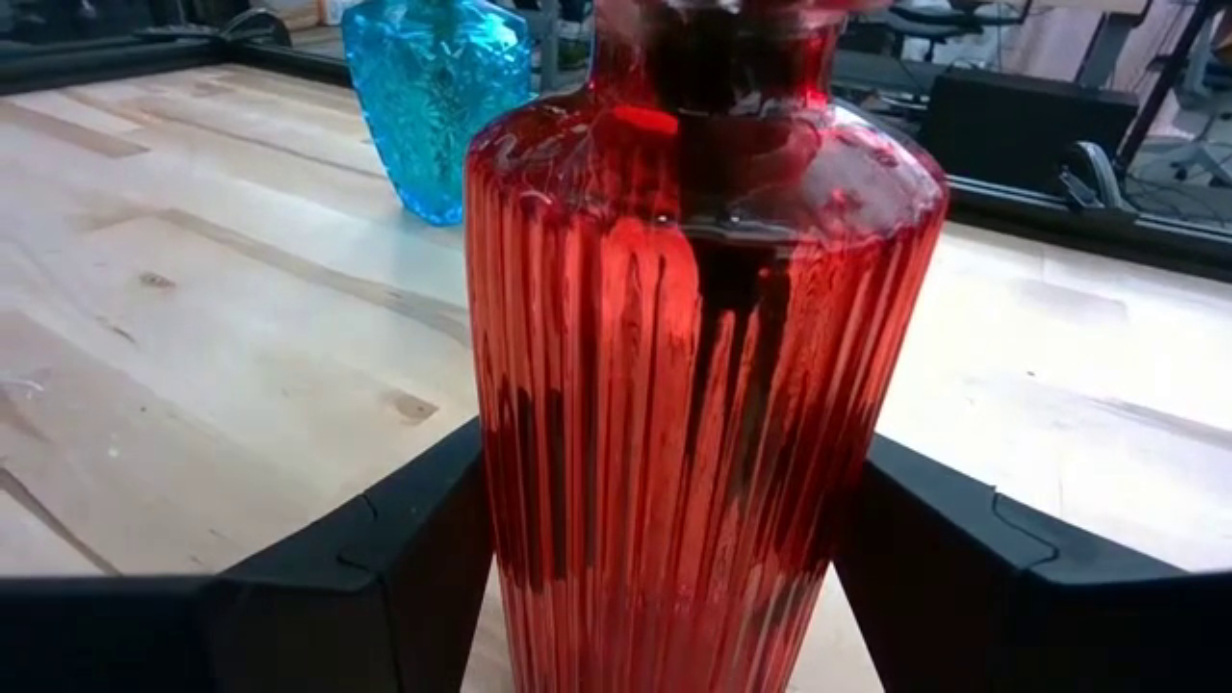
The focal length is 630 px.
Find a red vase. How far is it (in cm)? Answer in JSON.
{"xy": [697, 347], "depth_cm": 5.9}
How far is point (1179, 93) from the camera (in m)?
2.502
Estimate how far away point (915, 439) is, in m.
0.199
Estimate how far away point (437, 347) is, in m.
0.231
